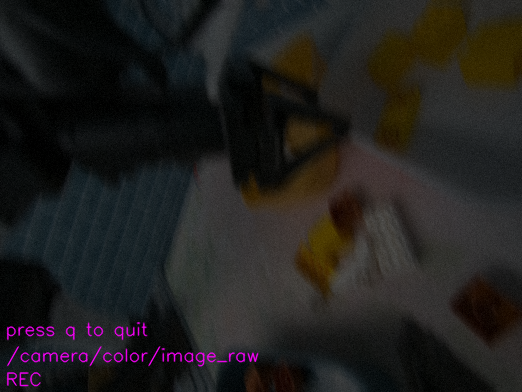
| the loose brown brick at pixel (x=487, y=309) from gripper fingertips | 17 centimetres |
